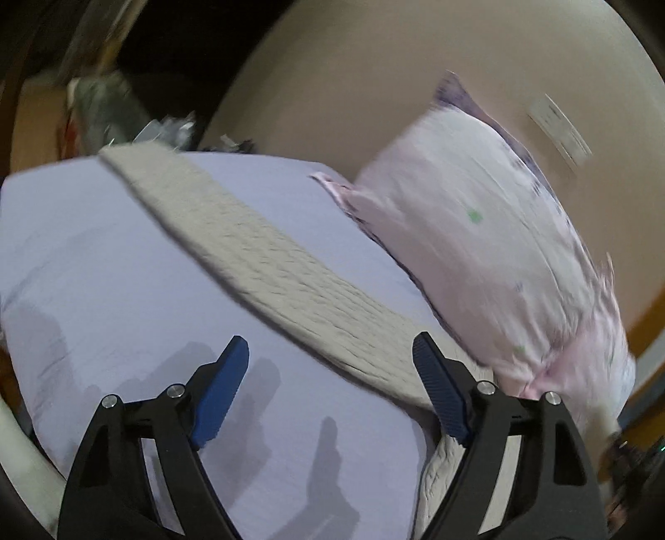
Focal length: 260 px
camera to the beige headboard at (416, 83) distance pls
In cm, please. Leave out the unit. 48.1
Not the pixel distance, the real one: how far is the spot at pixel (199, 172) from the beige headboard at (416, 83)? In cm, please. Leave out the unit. 56.4
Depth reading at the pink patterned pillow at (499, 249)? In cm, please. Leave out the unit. 33.2
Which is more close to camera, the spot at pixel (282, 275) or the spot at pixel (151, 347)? spot at pixel (151, 347)
